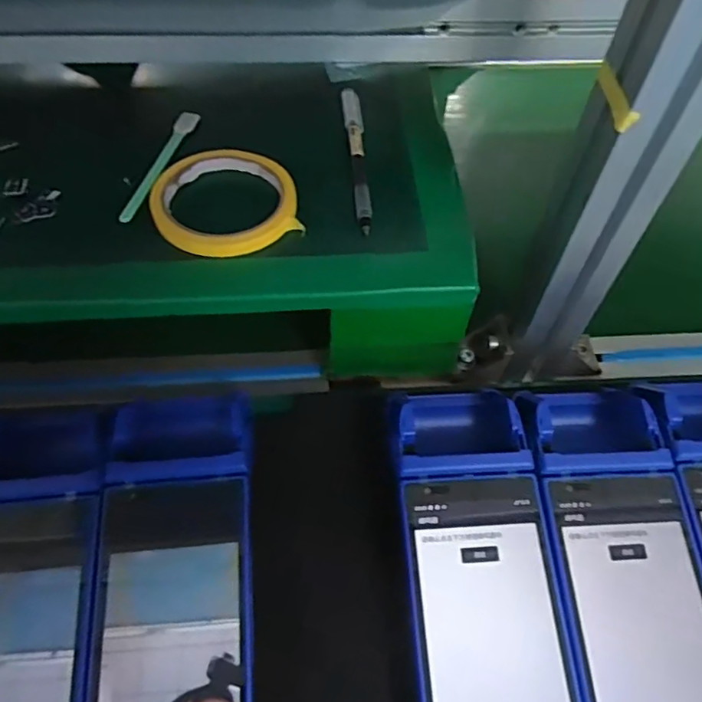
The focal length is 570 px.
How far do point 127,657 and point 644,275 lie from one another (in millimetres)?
1717

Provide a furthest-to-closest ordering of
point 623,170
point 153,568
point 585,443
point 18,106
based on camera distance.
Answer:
point 18,106
point 585,443
point 153,568
point 623,170

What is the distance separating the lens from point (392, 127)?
41.9 centimetres

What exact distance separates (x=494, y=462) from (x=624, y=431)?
0.123m

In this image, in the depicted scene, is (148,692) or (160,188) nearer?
(148,692)

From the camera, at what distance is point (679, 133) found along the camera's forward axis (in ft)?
0.835

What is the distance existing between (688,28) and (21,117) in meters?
0.498

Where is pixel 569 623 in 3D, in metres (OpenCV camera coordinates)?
(0.114, 0.142, 0.298)

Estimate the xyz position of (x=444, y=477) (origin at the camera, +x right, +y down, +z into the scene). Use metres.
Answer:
(0.054, 0.073, 0.329)

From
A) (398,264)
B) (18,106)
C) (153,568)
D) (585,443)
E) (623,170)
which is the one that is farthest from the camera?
(18,106)

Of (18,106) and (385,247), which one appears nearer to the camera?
(385,247)

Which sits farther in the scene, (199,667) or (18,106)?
(18,106)

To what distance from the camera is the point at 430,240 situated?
36.6 cm

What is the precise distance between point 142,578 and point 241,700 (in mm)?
79

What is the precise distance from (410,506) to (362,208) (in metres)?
0.190

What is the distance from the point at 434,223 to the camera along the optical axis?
14.70 inches

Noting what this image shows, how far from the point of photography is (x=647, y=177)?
0.275m

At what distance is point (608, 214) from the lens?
293 millimetres

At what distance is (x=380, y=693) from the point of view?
0.307 metres

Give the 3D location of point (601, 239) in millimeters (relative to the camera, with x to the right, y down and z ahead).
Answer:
(135, -60, 308)

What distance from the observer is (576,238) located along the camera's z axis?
306mm

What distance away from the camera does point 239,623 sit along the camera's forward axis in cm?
29.4

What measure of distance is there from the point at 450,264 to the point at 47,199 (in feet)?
0.841
